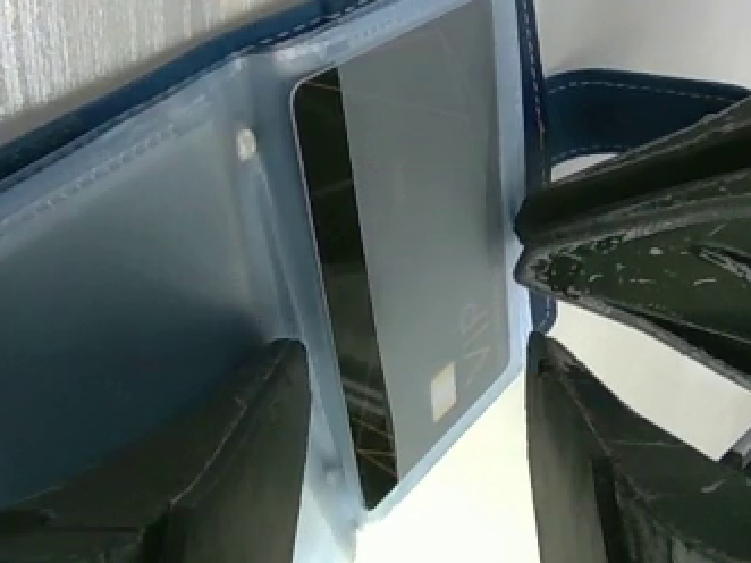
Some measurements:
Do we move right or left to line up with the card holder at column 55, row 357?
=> Looks like left.
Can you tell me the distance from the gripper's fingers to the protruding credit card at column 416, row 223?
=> The fingertips are 0.027 meters from the protruding credit card at column 416, row 223.
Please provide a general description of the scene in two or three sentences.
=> A blue card holder with translucent sleeves lies open on a pale surface, and one sleeve contains a grey card with a black band. Dark, worn gripper fingers extend into the view from the lower and right edges.
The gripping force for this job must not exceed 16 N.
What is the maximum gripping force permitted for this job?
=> The maximum permitted gripping force is 16 N.
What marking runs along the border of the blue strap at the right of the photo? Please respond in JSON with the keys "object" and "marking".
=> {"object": "blue strap", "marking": "light stitching"}
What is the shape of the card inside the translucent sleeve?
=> Rectangular with rounded corners
